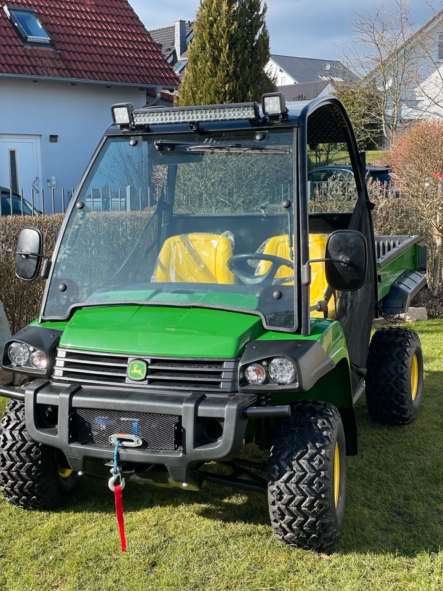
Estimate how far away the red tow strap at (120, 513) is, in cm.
322.7
